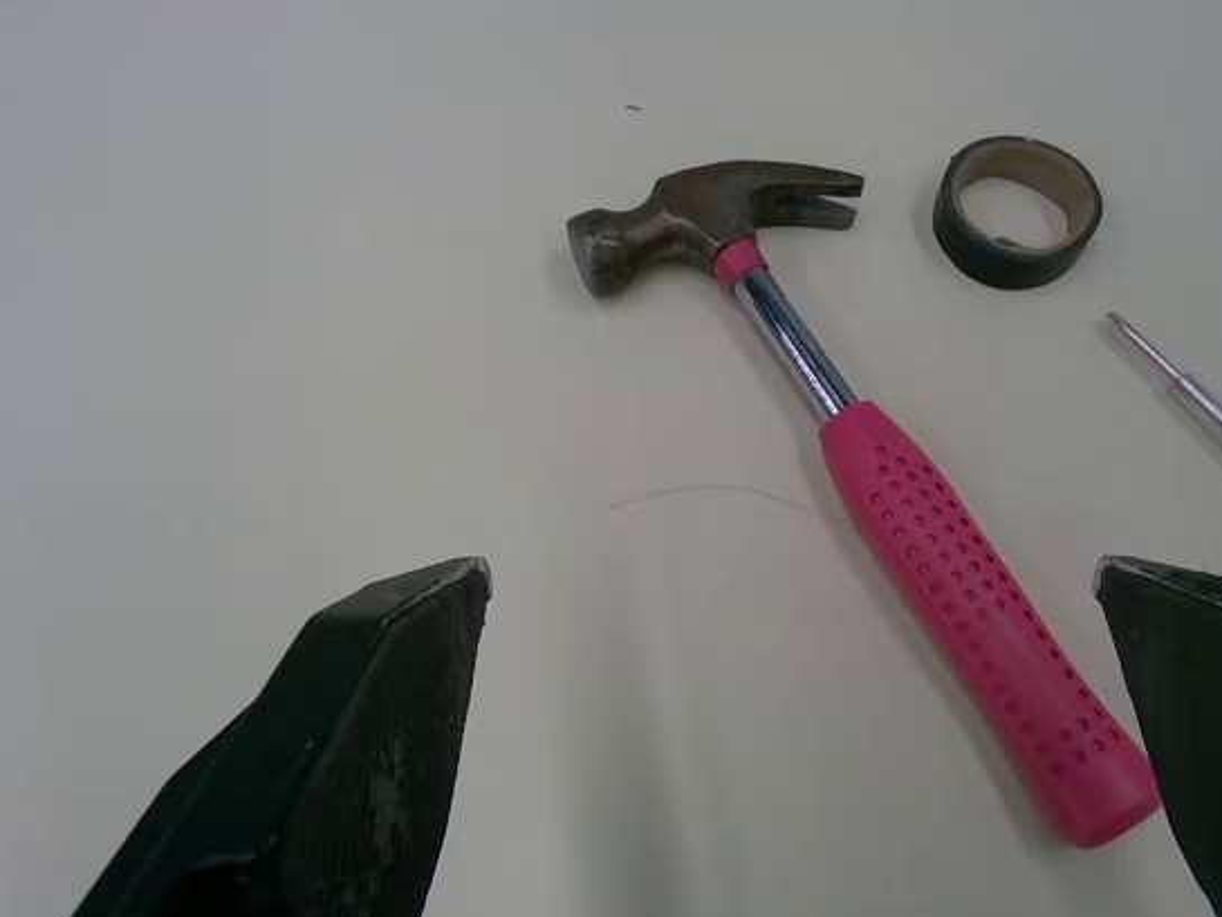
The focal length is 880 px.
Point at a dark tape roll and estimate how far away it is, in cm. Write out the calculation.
Pixel: (998, 263)
Opposite edges: (980, 282), (1049, 143)
Size in the image = sqrt((1049 - 980)^2 + (282 - 143)^2) = 155 px
True size ≈ 4.2 cm
Depth = focal length * true size / size in the image = 880 * 4.2 / 155 = 23.8 cm
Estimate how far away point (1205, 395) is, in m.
0.215
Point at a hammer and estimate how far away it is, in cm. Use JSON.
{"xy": [700, 218], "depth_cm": 21.5}
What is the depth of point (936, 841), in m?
0.177
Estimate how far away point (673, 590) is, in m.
0.197
